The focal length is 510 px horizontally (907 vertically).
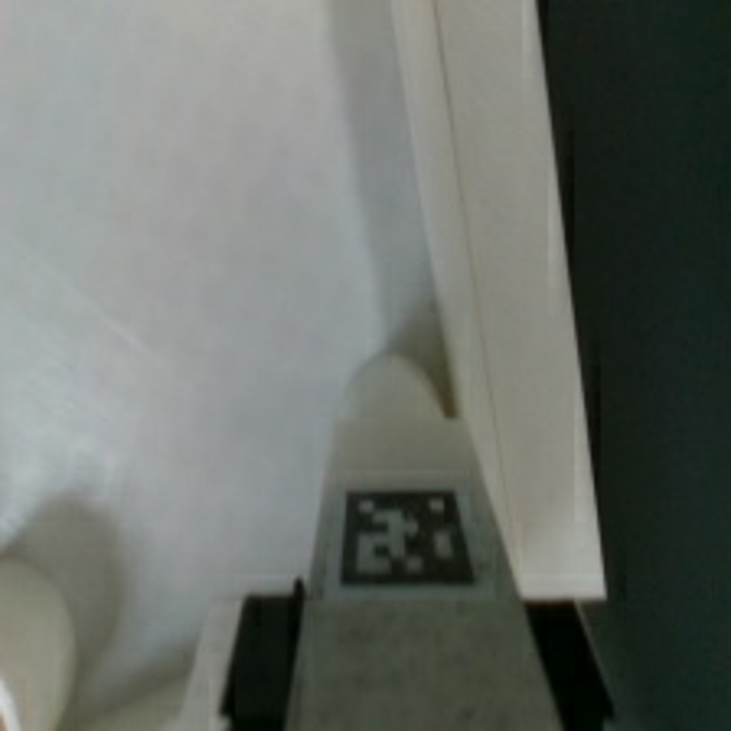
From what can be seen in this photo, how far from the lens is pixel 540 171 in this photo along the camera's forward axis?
11.1cm

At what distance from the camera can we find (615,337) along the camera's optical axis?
146 millimetres

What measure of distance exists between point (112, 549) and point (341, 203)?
85 millimetres

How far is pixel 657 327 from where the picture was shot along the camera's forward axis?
14.6 cm

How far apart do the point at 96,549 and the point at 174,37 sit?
0.270ft

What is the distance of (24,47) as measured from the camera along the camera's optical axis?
0.128 m

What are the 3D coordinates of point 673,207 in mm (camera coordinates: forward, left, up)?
(142, -83, 24)

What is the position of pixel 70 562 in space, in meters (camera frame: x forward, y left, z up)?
(0.146, 0.085, -0.032)

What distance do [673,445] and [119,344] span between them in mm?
157

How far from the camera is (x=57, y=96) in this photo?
0.130m

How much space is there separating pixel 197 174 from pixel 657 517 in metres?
0.142

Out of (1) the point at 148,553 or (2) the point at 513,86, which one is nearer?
(2) the point at 513,86

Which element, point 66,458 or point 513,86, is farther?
point 66,458

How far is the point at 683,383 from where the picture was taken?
14.9cm

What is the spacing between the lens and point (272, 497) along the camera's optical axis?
0.475 ft

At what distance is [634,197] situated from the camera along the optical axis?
14.1 cm

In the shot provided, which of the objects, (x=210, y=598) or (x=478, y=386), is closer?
(x=478, y=386)
